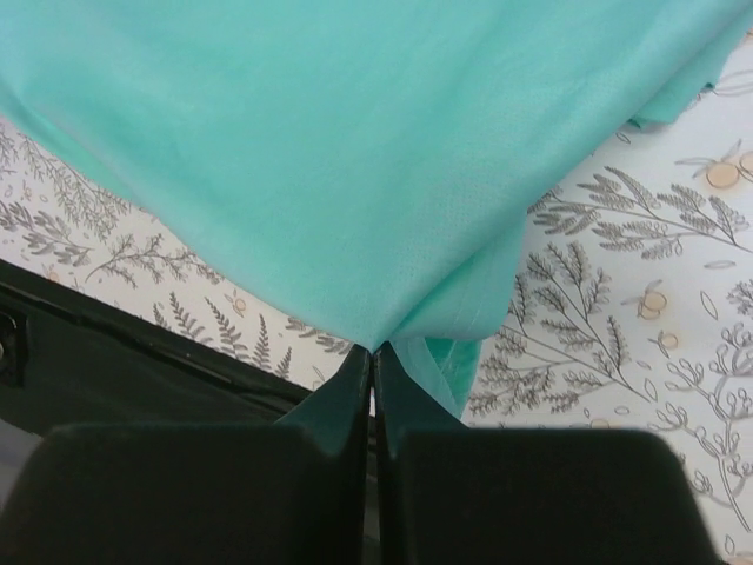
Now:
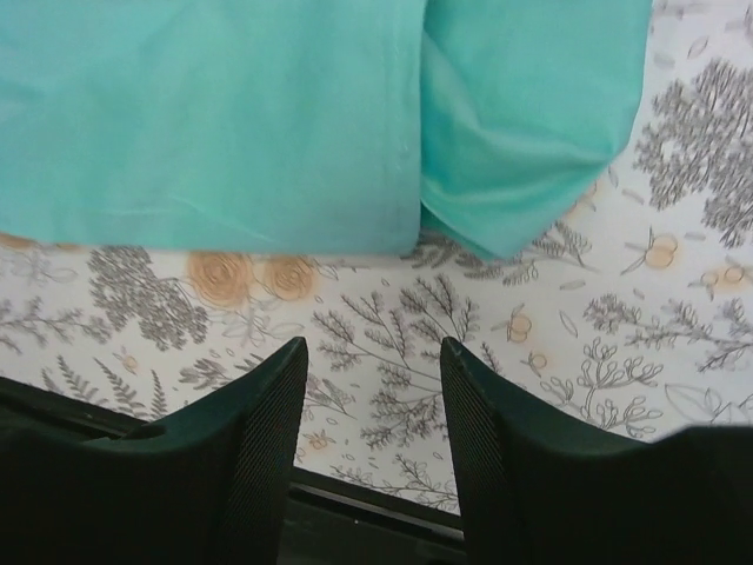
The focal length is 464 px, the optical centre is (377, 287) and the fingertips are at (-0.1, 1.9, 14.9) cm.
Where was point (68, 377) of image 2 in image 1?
[178, 313]
